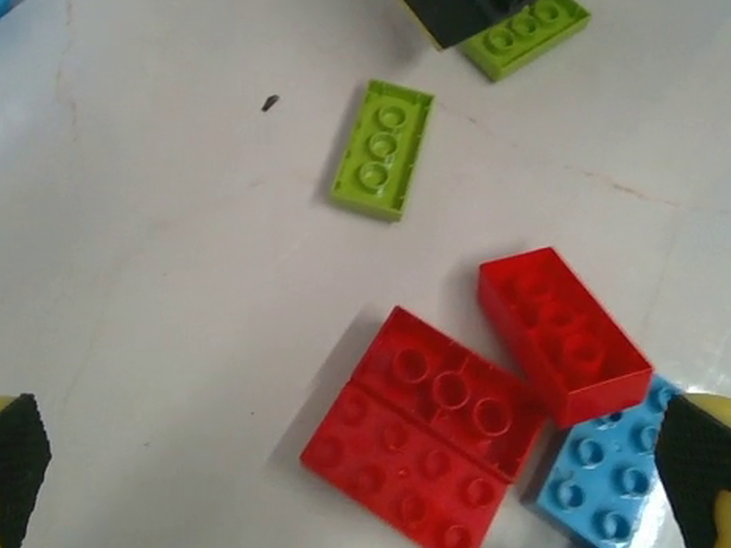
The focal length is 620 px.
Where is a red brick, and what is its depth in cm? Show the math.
Position in the image: (562, 332)
Edges: (509, 257), (614, 412)
Apparent size = √((614 − 509)² + (412 − 257)²) = 187 px
Real size ≈ 6.5 cm
Depth = focal length × real size / apparent size = 620 × 6.5 / 187 = 21.6 cm
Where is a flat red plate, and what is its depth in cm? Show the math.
Position in the image: (441, 436)
Edges: (324, 421), (486, 531)
Apparent size = √((486 − 324)² + (531 − 421)²) = 196 px
Real size ≈ 6.2 cm
Depth = focal length × real size / apparent size = 620 × 6.2 / 196 = 19.6 cm
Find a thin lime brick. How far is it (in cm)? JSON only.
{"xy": [382, 147], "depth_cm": 27.7}
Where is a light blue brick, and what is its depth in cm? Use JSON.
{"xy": [607, 482], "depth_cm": 20.5}
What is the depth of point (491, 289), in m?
0.237
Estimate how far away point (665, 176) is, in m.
0.285
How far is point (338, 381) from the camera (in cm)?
23.6
